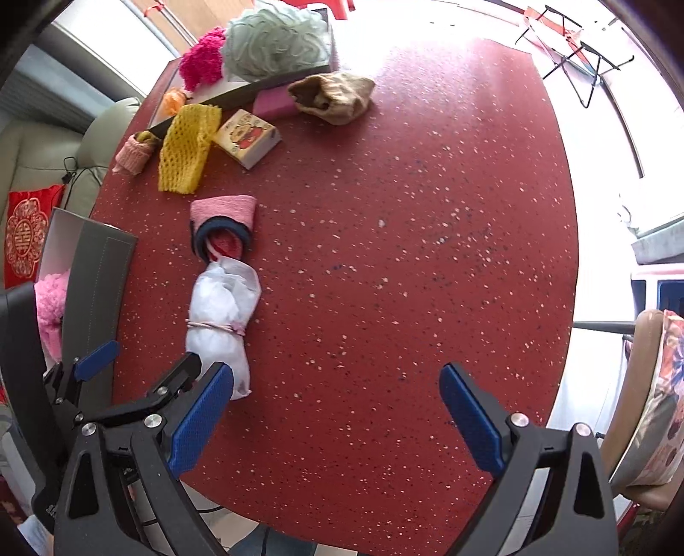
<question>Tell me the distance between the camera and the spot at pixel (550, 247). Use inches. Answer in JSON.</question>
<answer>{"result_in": 7.7}</answer>
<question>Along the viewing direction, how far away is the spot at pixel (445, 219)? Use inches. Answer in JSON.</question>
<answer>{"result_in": 8.7}</answer>
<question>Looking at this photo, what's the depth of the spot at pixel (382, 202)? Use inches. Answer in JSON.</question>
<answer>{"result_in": 9.1}</answer>
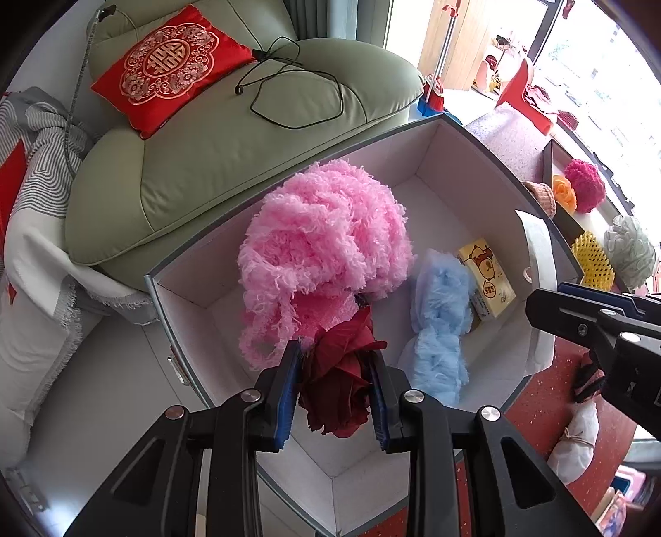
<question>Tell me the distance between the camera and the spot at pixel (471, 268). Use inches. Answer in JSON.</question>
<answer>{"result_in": 8.3}</answer>
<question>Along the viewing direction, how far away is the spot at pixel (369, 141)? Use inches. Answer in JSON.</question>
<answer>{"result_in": 6.8}</answer>
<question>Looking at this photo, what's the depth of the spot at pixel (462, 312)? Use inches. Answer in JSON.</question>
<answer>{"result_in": 7.3}</answer>
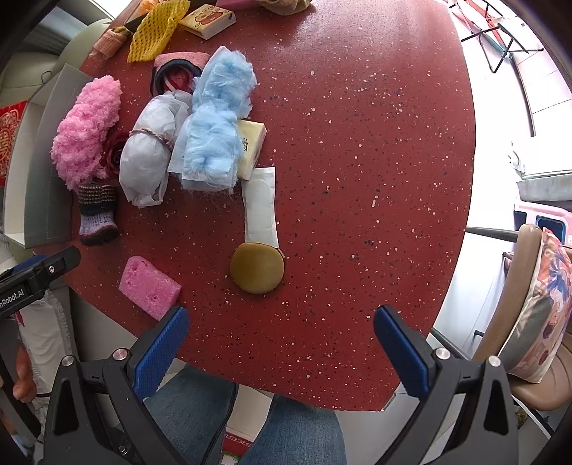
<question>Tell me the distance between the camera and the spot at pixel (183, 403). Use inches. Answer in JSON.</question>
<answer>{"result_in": 10.0}</answer>
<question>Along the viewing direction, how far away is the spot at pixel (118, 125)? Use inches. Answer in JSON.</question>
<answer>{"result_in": 8.3}</answer>
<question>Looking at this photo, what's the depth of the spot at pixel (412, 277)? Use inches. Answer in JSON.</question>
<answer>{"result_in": 7.8}</answer>
